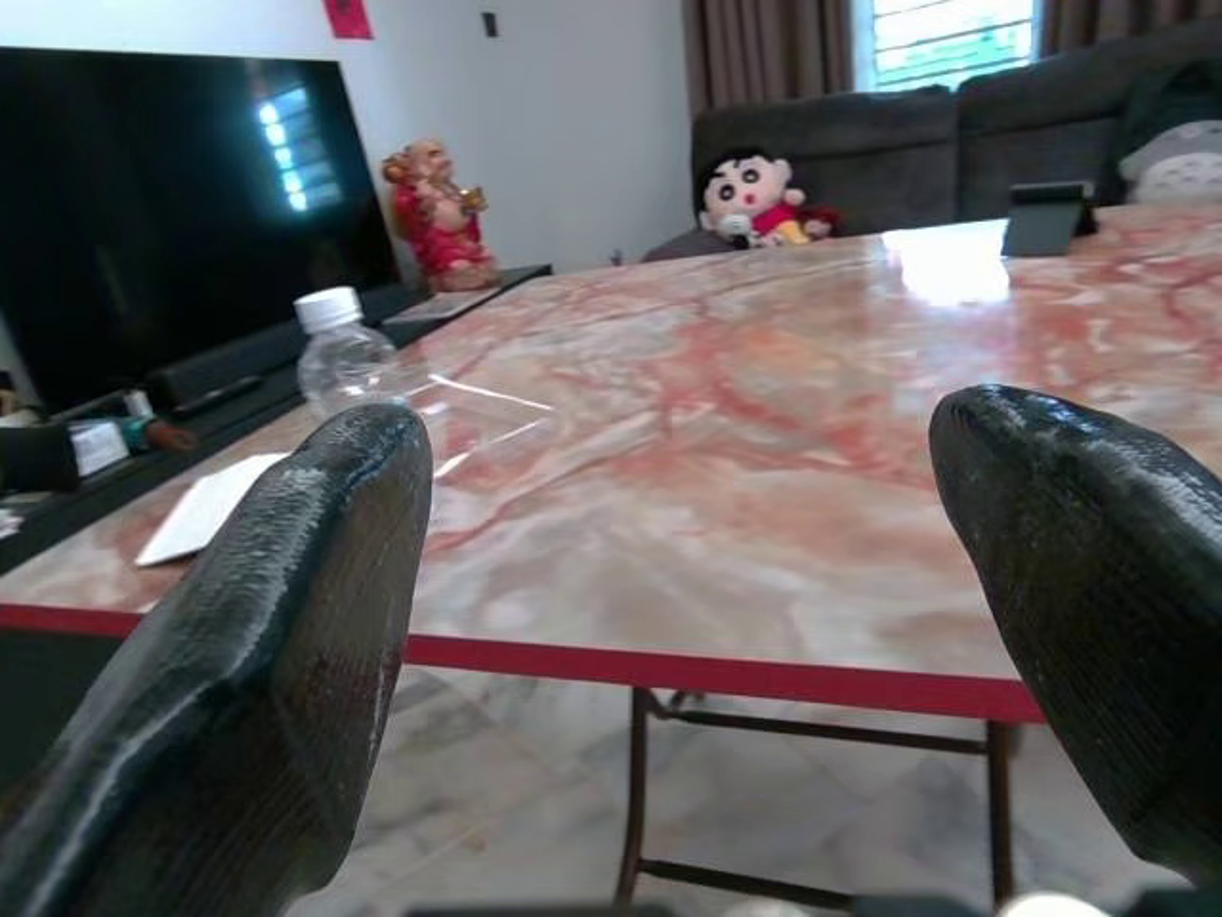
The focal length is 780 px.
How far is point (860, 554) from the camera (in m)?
0.344
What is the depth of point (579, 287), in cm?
106.7
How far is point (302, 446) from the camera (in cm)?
8.0
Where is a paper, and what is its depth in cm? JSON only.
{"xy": [197, 516], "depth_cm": 50.3}
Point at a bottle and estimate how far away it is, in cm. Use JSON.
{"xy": [346, 367], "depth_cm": 42.5}
